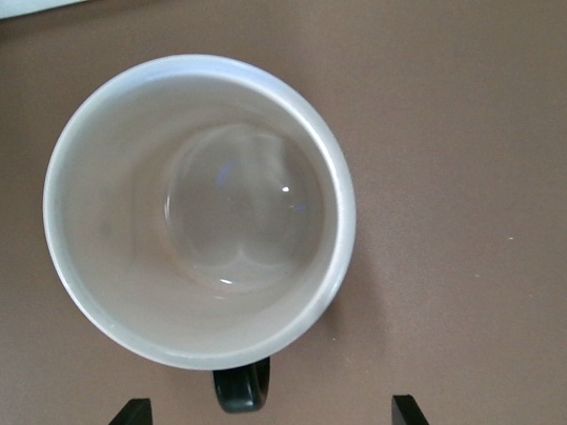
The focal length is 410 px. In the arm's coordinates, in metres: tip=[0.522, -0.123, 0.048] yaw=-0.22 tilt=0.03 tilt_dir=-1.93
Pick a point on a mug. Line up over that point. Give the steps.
Mug: at (200, 210)
Spot straight below the gripper: (276, 374)
Error right in the image ≈ -0.040 m
Error up in the image ≈ 0.075 m
Image right, in the arm's axes = (cos(yaw), sin(yaw)) = (cos(-0.22), sin(-0.22)) = (0.976, -0.218)
Image up, in the arm's axes = (-sin(yaw), cos(yaw)) = (0.218, 0.976)
Move = error right × image right + error up × image up = -0.040 × (0.976, -0.218) + 0.075 × (0.218, 0.976) = (-0.023, 0.082) m
Goal = tip + move = (0.522, -0.123) + (-0.023, 0.082) = (0.499, -0.041) m
Length of the move = √((-0.023)² + 0.082²) = 0.085 m
Lined up to begin with (within 0.02 m)? 0.085 ≥ 0.02, so no
